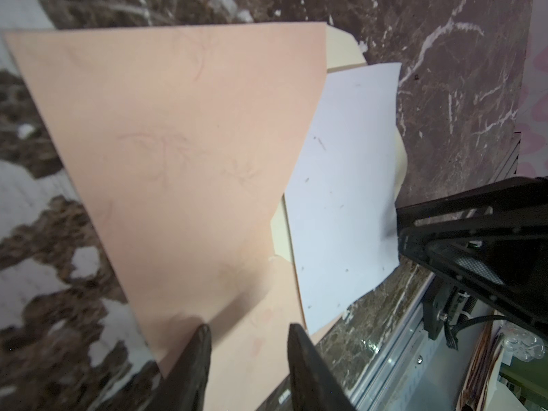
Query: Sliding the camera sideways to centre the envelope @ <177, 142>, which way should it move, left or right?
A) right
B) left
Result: B
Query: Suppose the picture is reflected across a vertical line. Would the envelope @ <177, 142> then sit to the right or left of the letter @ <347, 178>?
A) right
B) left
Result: A
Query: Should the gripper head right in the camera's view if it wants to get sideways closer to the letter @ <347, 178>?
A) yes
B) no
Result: A
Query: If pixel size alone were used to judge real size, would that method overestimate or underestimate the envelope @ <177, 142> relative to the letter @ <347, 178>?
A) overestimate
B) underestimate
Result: A
